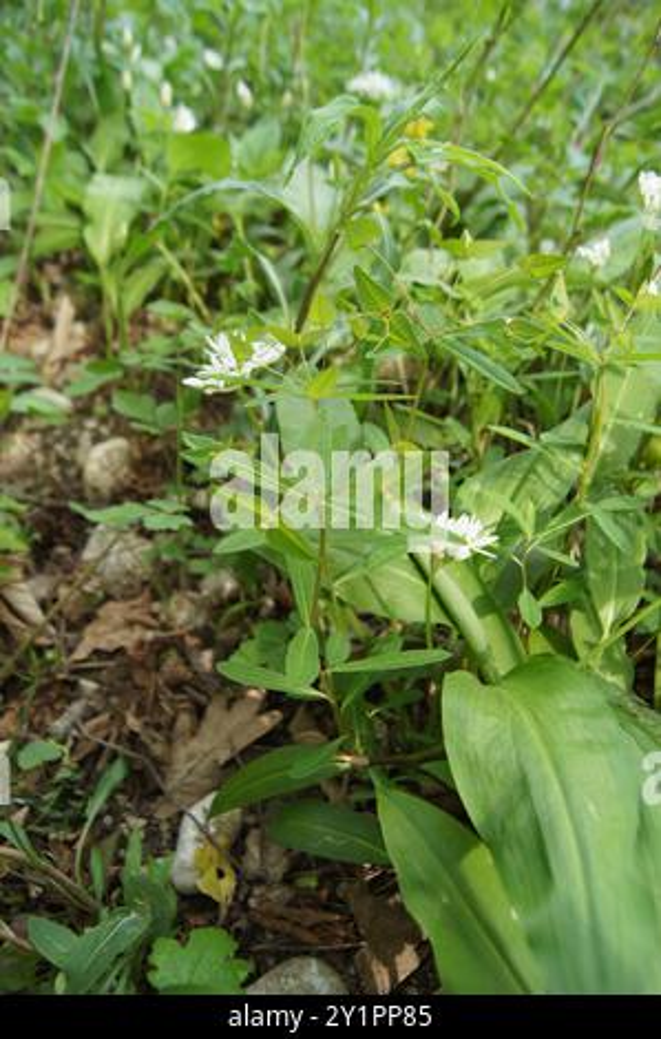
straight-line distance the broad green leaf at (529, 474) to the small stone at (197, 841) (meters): 0.251
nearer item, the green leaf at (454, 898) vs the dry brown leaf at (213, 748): green leaf
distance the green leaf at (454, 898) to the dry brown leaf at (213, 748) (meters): 0.194
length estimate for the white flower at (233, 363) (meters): 0.047
